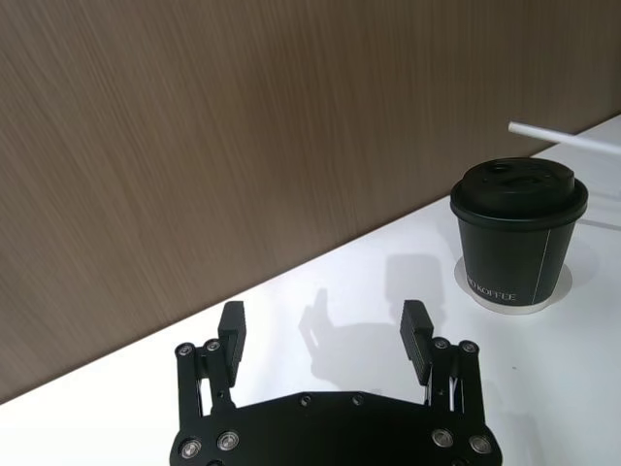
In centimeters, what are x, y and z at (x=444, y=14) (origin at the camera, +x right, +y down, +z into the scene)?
(14.0, -22.9, 39.1)

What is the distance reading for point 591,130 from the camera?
567 mm

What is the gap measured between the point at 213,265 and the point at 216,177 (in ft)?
0.295

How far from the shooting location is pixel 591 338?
256 mm

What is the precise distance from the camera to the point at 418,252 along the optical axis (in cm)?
37.7

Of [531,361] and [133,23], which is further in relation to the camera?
[133,23]

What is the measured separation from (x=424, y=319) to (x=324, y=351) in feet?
0.479

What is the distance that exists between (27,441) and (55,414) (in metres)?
0.021

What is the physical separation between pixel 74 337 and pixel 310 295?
21.8cm

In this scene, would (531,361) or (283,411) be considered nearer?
(283,411)

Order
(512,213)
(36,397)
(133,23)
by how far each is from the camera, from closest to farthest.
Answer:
(512,213), (133,23), (36,397)

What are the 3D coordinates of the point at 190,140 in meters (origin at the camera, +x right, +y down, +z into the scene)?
(-0.102, -0.081, 0.325)

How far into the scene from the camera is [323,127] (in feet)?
1.242

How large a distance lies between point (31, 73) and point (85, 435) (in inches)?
10.00

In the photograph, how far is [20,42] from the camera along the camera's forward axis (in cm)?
25.2

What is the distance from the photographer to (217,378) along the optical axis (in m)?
0.137

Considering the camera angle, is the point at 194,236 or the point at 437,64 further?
the point at 437,64

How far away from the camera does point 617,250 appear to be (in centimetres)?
32.5

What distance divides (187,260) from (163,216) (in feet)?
0.166

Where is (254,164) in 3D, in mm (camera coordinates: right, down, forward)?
(-52, -67, 361)

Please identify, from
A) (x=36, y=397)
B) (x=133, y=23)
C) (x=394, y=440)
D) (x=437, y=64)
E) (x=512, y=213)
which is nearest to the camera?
(x=394, y=440)

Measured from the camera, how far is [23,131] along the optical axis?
0.890 feet

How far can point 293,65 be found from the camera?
341 mm
